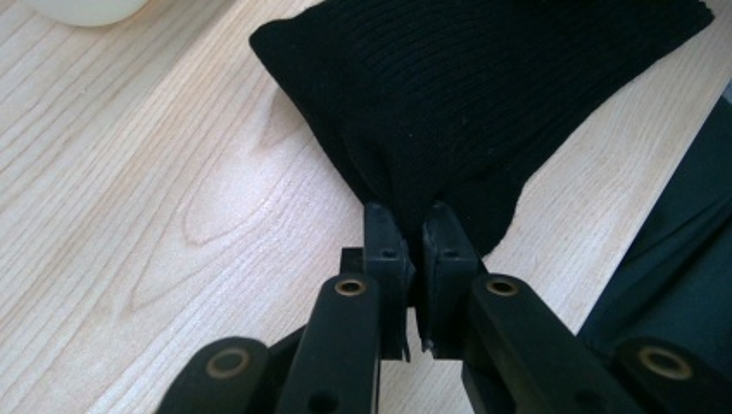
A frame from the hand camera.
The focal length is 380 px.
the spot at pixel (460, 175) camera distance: 105 millimeters
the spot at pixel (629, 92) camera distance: 147 millimeters
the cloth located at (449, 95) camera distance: 107 millimeters
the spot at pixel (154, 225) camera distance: 130 millimeters
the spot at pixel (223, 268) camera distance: 129 millimeters
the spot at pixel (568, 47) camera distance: 130 millimeters
